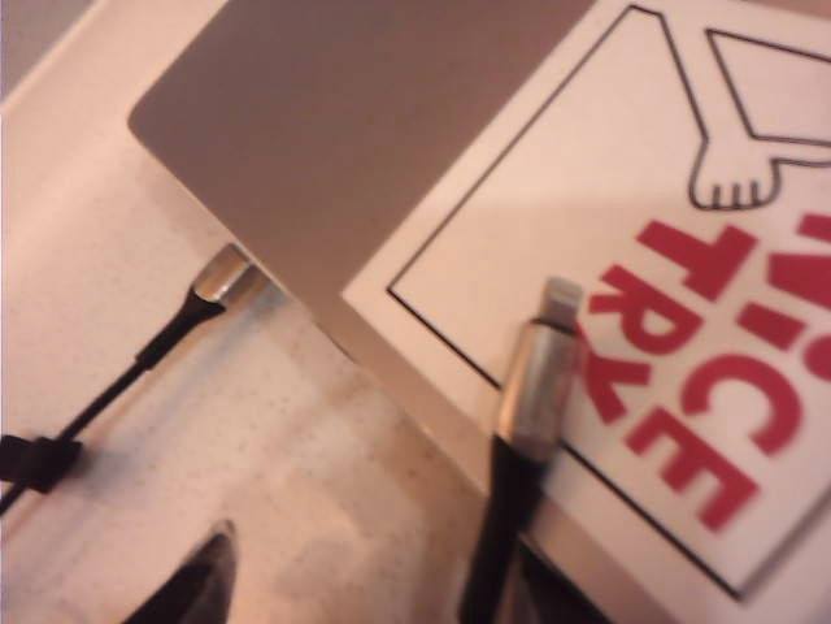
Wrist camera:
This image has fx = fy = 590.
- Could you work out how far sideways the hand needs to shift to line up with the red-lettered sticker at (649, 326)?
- 4.6 cm to the right
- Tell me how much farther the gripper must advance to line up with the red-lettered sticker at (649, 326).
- 2.0 cm
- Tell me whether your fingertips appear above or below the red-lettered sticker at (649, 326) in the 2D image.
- below
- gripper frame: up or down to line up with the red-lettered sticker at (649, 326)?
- up
